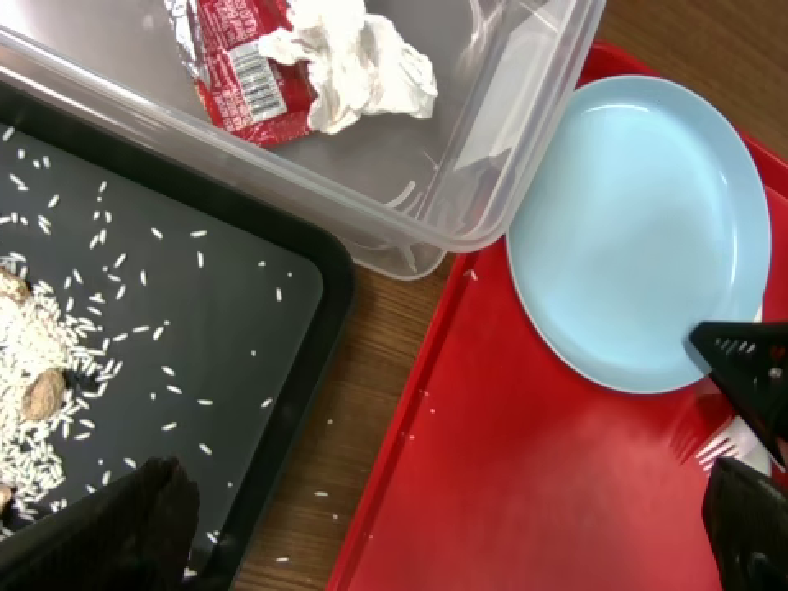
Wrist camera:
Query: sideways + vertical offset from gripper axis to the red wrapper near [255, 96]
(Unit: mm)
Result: left 90 mm / up 48 mm
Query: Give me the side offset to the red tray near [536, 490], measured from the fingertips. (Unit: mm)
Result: right 49 mm
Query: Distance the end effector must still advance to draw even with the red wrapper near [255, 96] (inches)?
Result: 7.4 in
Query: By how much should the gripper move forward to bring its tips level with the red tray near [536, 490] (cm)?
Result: 15.5 cm
